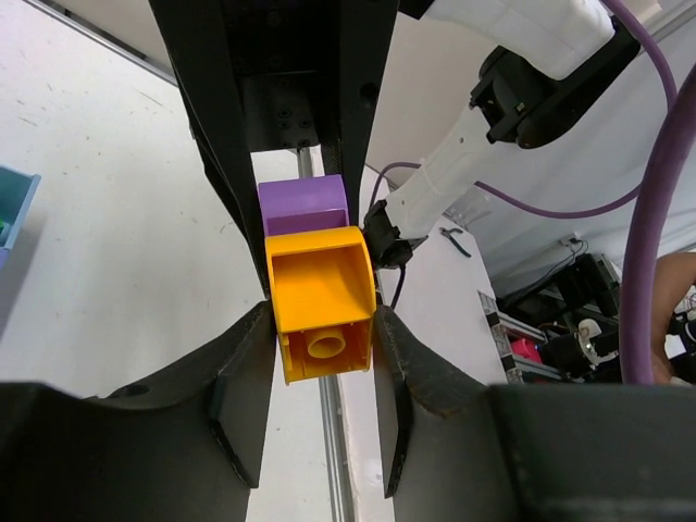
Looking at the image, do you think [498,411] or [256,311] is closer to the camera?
[498,411]

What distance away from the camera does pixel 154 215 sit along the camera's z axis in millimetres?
493

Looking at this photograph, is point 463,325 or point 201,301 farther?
point 463,325

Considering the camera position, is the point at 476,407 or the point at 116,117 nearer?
the point at 476,407

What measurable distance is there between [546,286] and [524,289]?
0.24 m

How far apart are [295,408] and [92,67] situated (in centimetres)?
49.5

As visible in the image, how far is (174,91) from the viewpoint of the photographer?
623mm

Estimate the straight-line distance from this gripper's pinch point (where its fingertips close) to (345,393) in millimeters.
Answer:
440

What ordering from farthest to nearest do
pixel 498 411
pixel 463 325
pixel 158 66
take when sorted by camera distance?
pixel 463 325 > pixel 158 66 > pixel 498 411

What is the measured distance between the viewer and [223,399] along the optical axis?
83mm

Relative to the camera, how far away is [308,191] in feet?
0.52

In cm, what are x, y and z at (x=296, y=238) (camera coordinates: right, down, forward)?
(-1.4, -0.9, 14.1)

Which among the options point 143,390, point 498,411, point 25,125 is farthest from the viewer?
point 25,125

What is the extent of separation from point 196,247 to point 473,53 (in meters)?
0.58

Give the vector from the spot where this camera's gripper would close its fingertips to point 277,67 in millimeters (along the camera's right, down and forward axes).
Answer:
(-19, -95, 20)

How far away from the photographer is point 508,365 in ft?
3.06

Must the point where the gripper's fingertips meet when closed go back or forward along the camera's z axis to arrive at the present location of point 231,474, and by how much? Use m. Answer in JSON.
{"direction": "back", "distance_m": 0.060}

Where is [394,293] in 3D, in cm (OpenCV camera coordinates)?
(8.8, 4.5, 69.6)

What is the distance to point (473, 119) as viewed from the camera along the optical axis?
447 mm

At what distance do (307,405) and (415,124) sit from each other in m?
0.60

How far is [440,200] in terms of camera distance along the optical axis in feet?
1.73

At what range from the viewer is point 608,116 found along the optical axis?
979 millimetres

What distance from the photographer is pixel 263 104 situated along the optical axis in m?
0.19

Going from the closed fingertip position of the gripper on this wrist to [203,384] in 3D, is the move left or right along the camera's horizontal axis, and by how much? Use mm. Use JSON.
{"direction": "left", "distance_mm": 19}

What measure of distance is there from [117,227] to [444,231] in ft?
2.58

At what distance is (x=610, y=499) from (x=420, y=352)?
2.72 inches

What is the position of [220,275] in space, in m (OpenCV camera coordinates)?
(-0.144, 0.013, 0.516)
